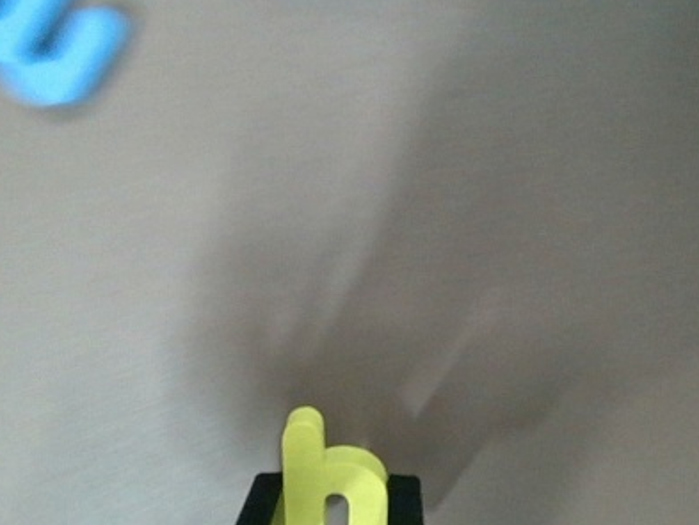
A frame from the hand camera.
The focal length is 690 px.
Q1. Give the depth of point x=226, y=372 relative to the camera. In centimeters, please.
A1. 16.3

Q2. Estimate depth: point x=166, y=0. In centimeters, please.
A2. 15.1

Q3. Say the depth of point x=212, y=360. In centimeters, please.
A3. 16.3

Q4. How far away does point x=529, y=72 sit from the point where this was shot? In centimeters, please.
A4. 14.9

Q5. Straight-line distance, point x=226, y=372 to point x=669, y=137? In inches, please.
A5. 4.5

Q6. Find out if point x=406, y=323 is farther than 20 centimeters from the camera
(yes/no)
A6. no

